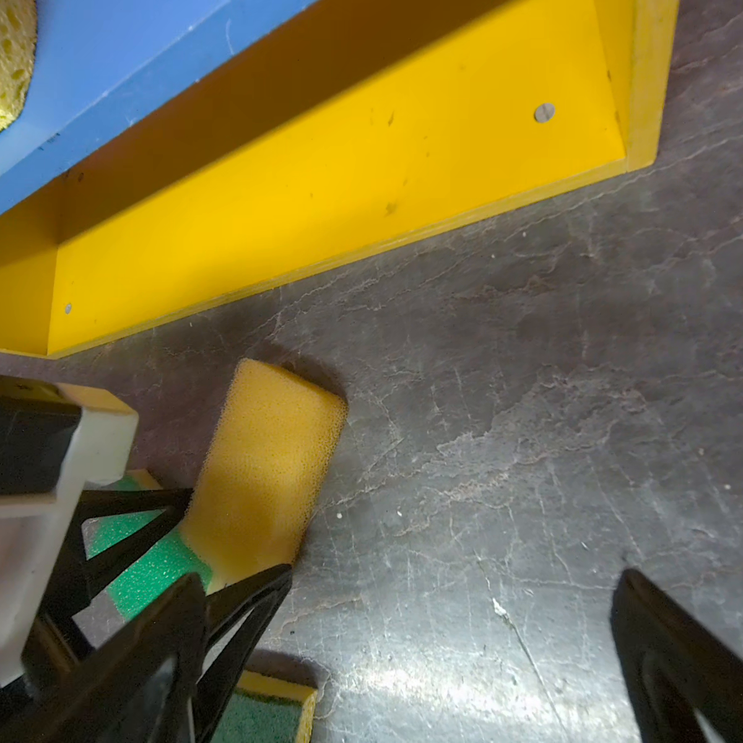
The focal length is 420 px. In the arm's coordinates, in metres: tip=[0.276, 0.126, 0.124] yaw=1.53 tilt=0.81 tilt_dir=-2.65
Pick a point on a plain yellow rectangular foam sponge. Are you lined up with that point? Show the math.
Plain yellow rectangular foam sponge: at (243, 527)
Going straight down, the gripper lands at: (520, 531)
Error right in the picture ≈ -0.147 m
Error up in the picture ≈ -0.006 m
Picture right, in the arm's axes = (cos(yaw), sin(yaw)) = (cos(1.53), sin(1.53)) = (0.041, 0.999)
Picture up, in the arm's axes = (-sin(yaw), cos(yaw)) = (-0.999, 0.041)
Move = error right × picture right + error up × picture up = -0.147 × (0.041, 0.999) + (-0.006) × (-0.999, 0.041) = (0.000, -0.147) m
Goal = tip + move = (0.276, 0.126) + (0.000, -0.147) = (0.276, -0.021) m
Length of the move = √(0.000² + (-0.147)²) = 0.147 m
Lined up (within 0.02 m)? 0.147 ≥ 0.02, so no
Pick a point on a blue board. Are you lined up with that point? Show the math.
Blue board: at (123, 55)
Going straight down, the gripper lands at: (520, 531)
Error right in the picture ≈ -0.083 m
Error up in the picture ≈ 0.145 m
Picture right, in the arm's axes = (cos(yaw), sin(yaw)) = (cos(1.53), sin(1.53)) = (0.041, 0.999)
Picture up, in the arm's axes = (-sin(yaw), cos(yaw)) = (-0.999, 0.041)
Move = error right × picture right + error up × picture up = -0.083 × (0.041, 0.999) + 0.145 × (-0.999, 0.041) = (-0.148, -0.077) m
Goal = tip + move = (0.276, 0.126) + (-0.148, -0.077) = (0.128, 0.049) m
Length of the move = √((-0.148)² + (-0.077)²) = 0.167 m
Lined up (within 0.02 m)? 0.167 ≥ 0.02, so no
